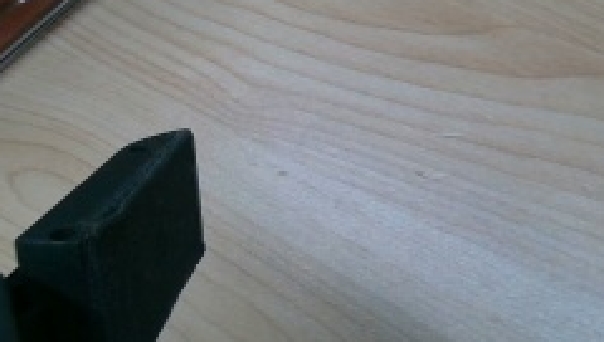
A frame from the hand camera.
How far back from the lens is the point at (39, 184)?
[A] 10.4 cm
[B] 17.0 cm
B
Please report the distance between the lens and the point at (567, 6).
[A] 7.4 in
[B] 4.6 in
A
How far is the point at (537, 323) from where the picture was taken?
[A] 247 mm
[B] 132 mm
B
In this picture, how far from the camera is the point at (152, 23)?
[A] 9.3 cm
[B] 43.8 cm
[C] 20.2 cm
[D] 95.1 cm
C
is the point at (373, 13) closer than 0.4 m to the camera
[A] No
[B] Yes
B
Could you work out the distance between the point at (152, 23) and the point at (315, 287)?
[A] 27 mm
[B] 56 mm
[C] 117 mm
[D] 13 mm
C
